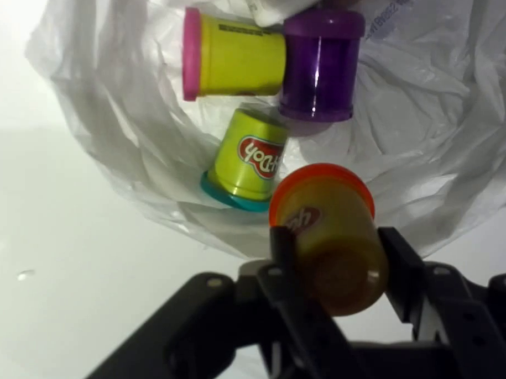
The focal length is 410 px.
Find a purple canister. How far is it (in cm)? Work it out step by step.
Position in the image: (324, 32)
Edge pixels: (286, 62), (356, 68)
Span in pixels = sqrt((356 - 286)**2 + (68 - 62)**2) = 70 px
Physical span ~ 3.8 cm
Depth = focal length * physical span / span in pixels = 410 * 3.8 / 70 = 22.3 cm
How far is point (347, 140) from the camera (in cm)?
27.8
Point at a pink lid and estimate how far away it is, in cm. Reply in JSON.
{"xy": [191, 21], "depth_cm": 20.0}
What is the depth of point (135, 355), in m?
0.090
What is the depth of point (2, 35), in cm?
24.2
